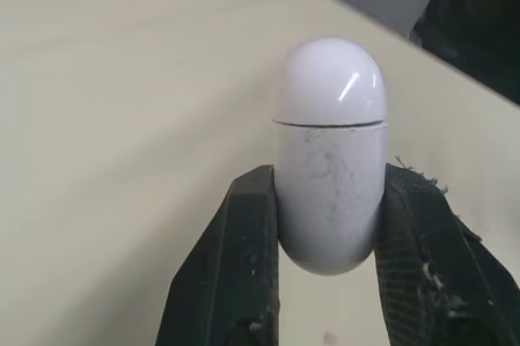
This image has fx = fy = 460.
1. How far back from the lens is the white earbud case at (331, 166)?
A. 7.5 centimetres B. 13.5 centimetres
A
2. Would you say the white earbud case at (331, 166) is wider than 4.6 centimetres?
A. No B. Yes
A
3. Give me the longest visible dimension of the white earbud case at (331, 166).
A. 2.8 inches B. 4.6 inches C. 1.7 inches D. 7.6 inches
C
